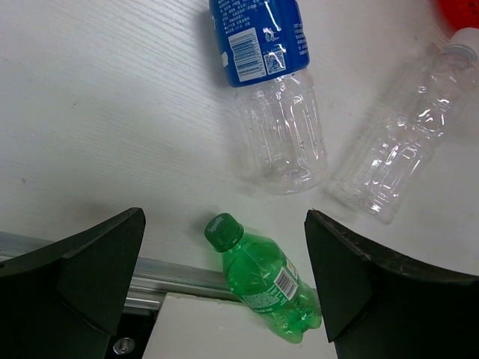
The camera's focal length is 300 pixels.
Which one's closer to my fingers, the green bottle at (262, 277) or the white cap at (466, 37)?
the green bottle
gripper to the blue-labelled bottle at (260, 35): go left or go right?
right
